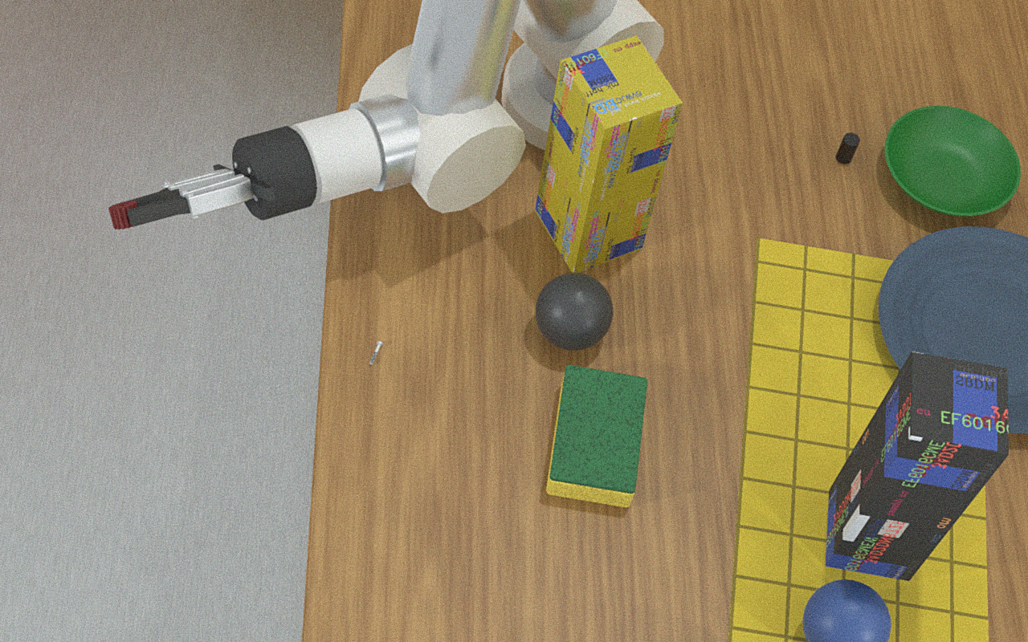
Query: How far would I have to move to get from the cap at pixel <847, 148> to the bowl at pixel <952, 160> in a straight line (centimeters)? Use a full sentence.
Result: The 3D distance between the cap at pixel <847, 148> and the bowl at pixel <952, 160> comes to 11 cm.
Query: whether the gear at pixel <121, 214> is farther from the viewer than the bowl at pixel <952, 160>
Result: no
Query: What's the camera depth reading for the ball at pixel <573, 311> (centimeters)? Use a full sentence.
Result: The ball at pixel <573, 311> has a depth from the camera of 130 cm.
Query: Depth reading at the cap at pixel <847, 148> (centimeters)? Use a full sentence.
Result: The camera is separated from the cap at pixel <847, 148> by 147 cm.
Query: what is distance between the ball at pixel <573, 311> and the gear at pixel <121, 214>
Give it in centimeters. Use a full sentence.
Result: The 3D distance between the ball at pixel <573, 311> and the gear at pixel <121, 214> comes to 37 cm.
